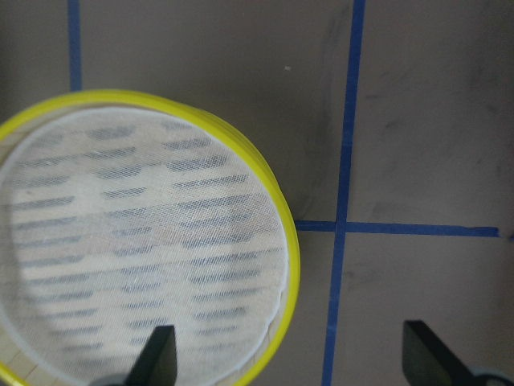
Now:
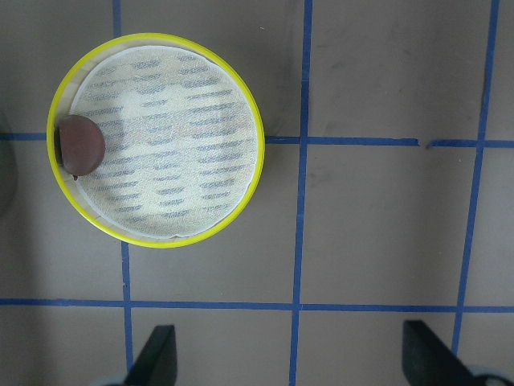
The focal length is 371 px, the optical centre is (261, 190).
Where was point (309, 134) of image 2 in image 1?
[349, 219]
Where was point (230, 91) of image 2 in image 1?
[243, 177]
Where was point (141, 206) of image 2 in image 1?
[102, 344]
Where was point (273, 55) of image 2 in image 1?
[302, 108]
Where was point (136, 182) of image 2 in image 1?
[95, 311]
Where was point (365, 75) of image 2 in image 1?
[432, 139]
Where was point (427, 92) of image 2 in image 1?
out of view
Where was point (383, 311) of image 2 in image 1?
out of view
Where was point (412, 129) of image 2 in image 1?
[492, 213]
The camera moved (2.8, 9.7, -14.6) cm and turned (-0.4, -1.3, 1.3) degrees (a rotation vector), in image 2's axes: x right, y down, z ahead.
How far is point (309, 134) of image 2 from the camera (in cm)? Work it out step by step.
Same point in image 1: (349, 219)
Lens distortion: small
Corrected for the turn = (349, 219) rotated by (0.4, 1.3, -1.3) degrees = (359, 214)
Disparity in y = 214 − 134 = 80 px
Pixels from centre = 214 − 190 = 24 px
Depth = (focal length × move down − pixels from centre × move ahead) / disparity = (371 × 9.7 − 24 × (-14.6)) / 80 = (3598.7 − (-350.4)) / 80 = 3949.1 / 80 = 49.4 cm
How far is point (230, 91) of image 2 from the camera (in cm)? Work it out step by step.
Same point in image 1: (243, 177)
Lens distortion: small
Corrected for the turn = (243, 177) rotated by (0.4, 1.3, -1.3) degrees = (251, 175)
Disparity in y = 175 − 91 = 84 px
Pixels from centre = 175 − 190 = -15 px
Depth = (focal length × move down − pixels from centre × move ahead) / disparity = (371 × 9.7 − (-15) × (-14.6)) / 84 = (3598.7 − 219) / 84 = 3379.7 / 84 = 40.2 cm
